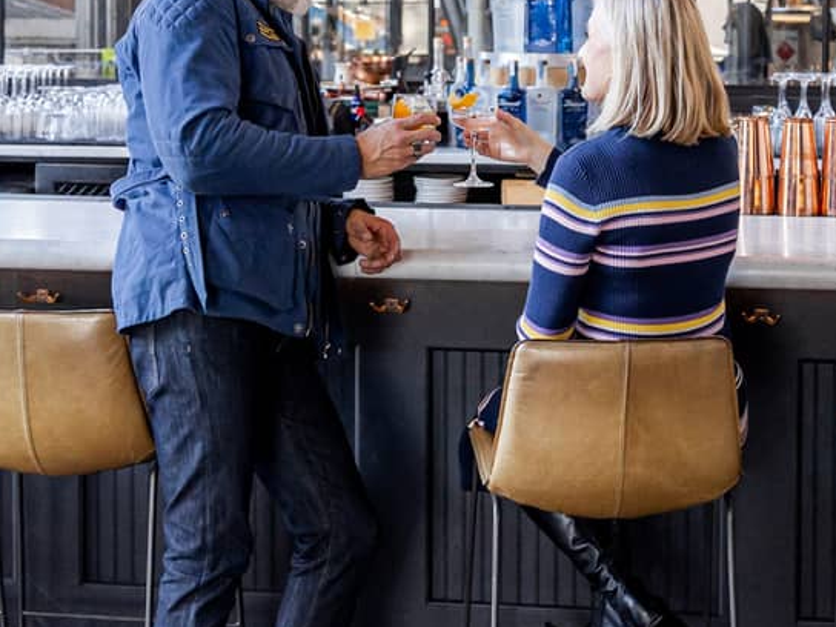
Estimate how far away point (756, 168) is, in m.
4.340
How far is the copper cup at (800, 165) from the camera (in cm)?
431.6
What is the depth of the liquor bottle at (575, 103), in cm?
441.4
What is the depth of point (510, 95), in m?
4.699
